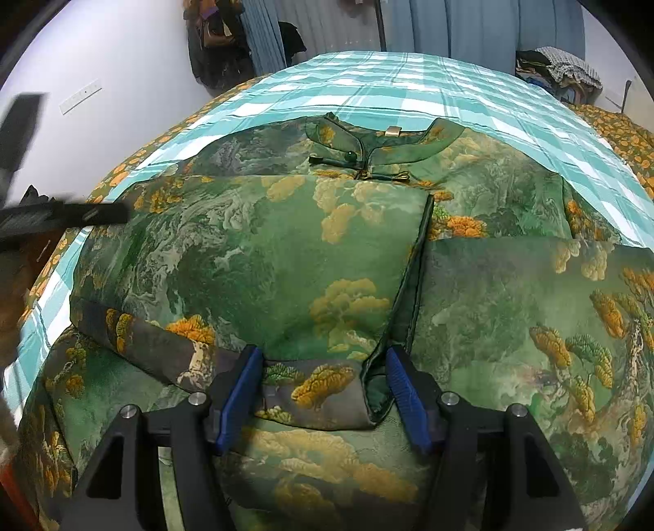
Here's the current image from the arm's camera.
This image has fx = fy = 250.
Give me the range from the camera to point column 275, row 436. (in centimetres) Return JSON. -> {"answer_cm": 8.7}
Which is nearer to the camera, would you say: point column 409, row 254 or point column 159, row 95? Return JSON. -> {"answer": "point column 409, row 254"}
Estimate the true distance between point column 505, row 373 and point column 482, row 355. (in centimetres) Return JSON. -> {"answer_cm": 1.5}
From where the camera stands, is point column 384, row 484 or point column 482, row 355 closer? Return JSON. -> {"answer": "point column 384, row 484"}
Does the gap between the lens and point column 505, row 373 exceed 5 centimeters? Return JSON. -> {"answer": true}
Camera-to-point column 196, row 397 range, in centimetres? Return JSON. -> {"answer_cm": 7.1}
